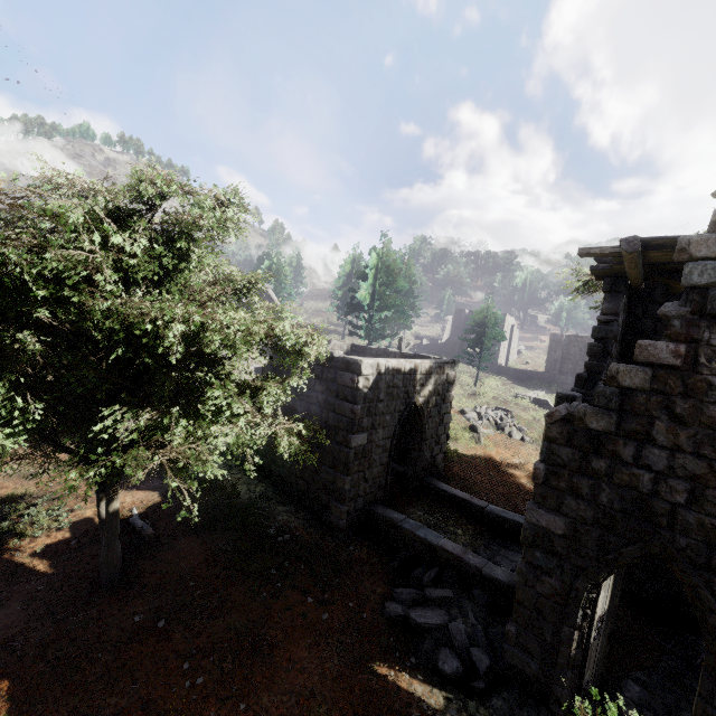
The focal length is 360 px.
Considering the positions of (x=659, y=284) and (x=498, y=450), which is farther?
(x=498, y=450)

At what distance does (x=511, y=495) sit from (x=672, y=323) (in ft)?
36.4

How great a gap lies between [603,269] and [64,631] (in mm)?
13487

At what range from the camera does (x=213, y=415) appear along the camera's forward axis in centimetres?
588

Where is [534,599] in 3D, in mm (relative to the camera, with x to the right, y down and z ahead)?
(3391, 4640, 6891)

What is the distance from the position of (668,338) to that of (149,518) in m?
12.5

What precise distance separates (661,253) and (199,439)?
28.6 ft

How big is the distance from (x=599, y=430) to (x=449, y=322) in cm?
4831

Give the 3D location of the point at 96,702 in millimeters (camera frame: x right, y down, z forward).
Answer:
(-4065, 5353, 5570)

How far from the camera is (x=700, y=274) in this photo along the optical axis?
5.34 meters

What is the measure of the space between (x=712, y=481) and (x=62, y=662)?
10.7 meters

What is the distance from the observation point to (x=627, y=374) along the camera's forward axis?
593 cm

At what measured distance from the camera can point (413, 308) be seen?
38.5 m

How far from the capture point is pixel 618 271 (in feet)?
28.3

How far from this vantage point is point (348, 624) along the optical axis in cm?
759

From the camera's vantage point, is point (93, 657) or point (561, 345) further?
point (561, 345)

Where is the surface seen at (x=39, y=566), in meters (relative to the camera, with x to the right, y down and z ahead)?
(-7.34, 4.81, 8.26)

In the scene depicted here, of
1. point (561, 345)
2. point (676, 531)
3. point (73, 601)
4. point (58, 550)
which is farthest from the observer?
point (561, 345)

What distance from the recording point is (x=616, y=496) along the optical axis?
6051mm

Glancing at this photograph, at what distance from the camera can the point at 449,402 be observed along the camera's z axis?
1412 centimetres

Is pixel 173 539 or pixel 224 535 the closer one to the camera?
pixel 173 539

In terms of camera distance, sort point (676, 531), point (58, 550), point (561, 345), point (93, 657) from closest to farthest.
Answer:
point (676, 531)
point (93, 657)
point (58, 550)
point (561, 345)

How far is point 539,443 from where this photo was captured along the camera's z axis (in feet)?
71.2
